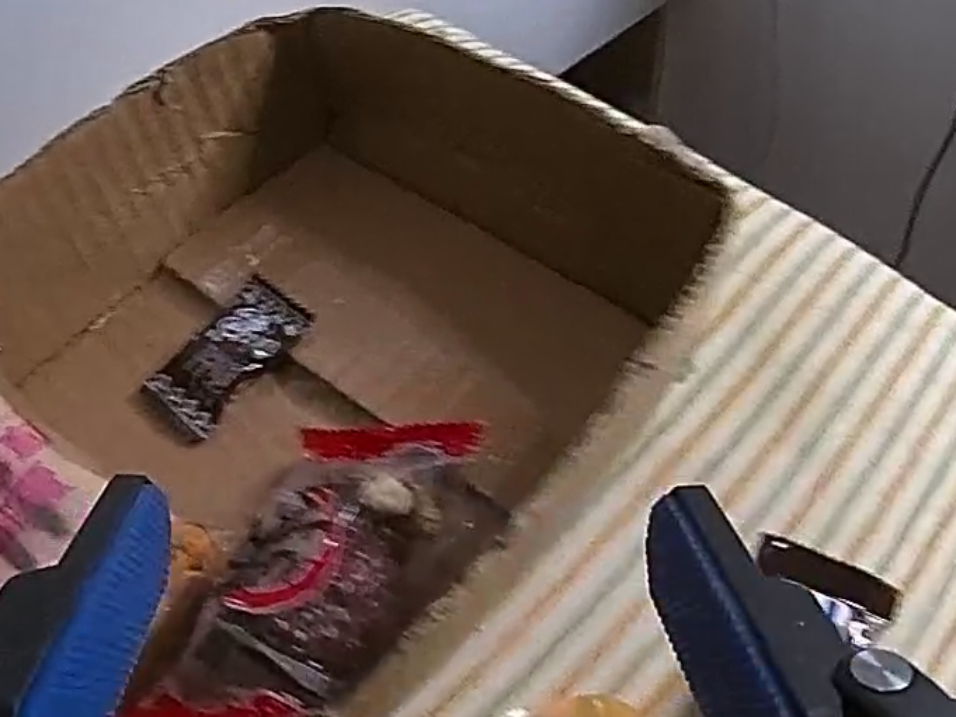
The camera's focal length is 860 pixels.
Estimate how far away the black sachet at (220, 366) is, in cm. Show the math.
Real size ≈ 5.2 cm
Edges: (167, 420), (290, 297)
Size in the image = √((290 - 167)² + (420 - 297)²) = 174 px
Depth = focal length × real size / size in the image = 860 × 5.2 / 174 = 25.7 cm
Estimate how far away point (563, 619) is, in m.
0.199
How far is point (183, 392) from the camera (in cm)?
24.7
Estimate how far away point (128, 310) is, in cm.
27.5
